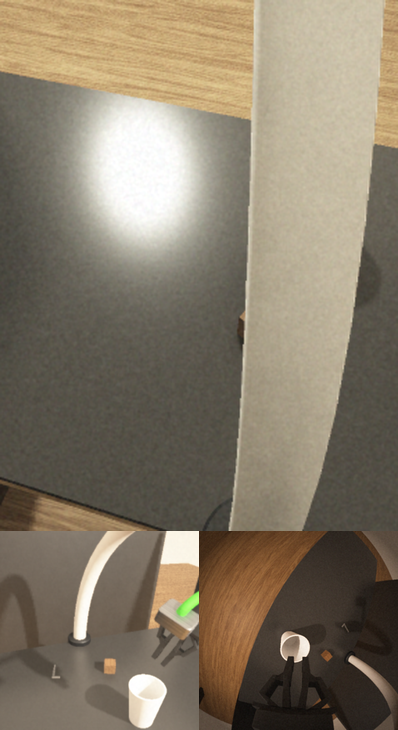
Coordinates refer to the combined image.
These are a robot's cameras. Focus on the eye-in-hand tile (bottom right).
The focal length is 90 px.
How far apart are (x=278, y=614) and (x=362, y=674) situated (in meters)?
0.80

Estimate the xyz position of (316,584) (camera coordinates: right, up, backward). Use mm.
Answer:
(74, 193, -342)

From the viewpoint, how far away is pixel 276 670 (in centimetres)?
36.9

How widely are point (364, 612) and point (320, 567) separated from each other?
0.39m

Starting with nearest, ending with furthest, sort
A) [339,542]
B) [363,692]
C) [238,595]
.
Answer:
[339,542] < [363,692] < [238,595]

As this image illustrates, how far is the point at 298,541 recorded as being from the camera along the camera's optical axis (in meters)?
0.97

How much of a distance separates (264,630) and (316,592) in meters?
0.26

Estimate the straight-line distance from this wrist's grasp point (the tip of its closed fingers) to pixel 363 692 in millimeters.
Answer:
769

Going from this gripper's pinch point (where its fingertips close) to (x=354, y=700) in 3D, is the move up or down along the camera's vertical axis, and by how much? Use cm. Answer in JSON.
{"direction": "down", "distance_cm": 54.9}

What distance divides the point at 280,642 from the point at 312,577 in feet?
1.00

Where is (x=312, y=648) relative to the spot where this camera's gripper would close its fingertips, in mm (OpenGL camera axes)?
(66, -31, -254)

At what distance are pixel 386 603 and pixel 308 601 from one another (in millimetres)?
885

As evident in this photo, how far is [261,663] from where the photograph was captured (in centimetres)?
34.5

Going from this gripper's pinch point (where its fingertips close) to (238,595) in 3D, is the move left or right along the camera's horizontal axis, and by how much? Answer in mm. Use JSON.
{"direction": "left", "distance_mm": 814}

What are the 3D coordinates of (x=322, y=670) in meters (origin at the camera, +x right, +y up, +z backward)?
(0.132, -0.218, -0.446)

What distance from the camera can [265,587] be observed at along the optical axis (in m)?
1.05

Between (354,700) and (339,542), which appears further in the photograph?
(354,700)

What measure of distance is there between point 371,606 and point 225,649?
202.5 cm

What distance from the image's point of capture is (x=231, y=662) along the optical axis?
1.09m

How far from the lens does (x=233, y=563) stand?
0.80m

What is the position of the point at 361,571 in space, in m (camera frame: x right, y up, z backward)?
(0.422, 0.399, -0.400)

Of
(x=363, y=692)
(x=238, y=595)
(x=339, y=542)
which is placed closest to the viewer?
(x=339, y=542)

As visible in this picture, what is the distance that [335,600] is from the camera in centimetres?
38.2

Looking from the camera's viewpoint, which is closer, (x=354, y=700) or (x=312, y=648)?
(x=312, y=648)

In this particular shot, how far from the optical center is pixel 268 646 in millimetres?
339

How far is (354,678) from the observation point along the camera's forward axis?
612 mm
